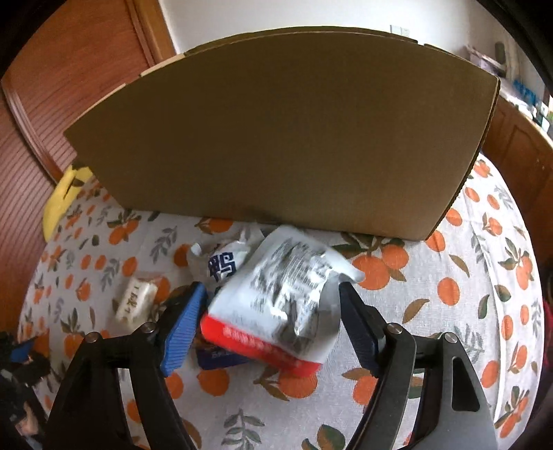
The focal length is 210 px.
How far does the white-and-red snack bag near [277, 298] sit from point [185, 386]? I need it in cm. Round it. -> Approximately 8 cm.
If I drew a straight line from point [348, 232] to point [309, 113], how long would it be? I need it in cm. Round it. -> Approximately 9 cm.
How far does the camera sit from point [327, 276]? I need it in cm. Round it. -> 12 cm, roughly.
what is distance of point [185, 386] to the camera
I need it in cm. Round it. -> It's about 10 cm away.
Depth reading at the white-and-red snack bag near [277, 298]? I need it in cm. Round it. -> The white-and-red snack bag near [277, 298] sits about 11 cm away.
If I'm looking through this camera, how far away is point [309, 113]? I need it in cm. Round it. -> I'd say 8 cm.
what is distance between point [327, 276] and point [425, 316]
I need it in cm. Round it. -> approx 7 cm
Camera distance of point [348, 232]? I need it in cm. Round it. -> Its depth is about 14 cm.
